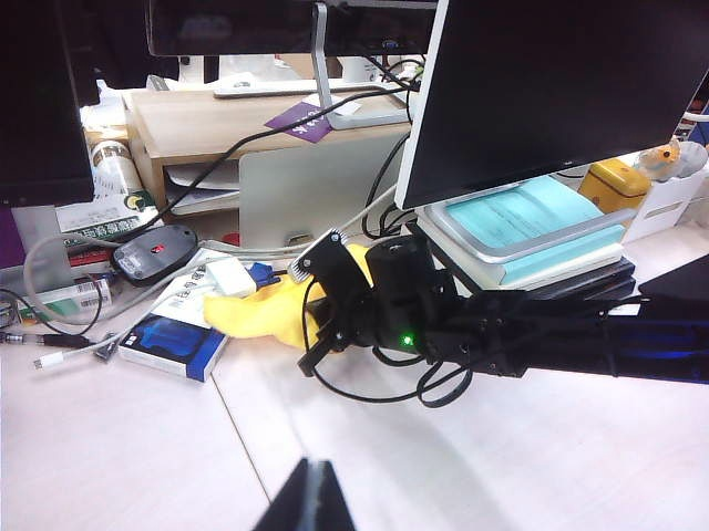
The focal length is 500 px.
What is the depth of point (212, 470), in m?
0.468
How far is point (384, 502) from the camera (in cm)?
46.9
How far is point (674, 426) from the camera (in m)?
0.590
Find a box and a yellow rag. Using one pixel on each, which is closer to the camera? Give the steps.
Box: at (614, 185), depth ≈ 79.3 cm
Yellow rag: at (269, 312), depth ≈ 58.4 cm
Comparison: 58.4 < 79.3
Closer: yellow rag
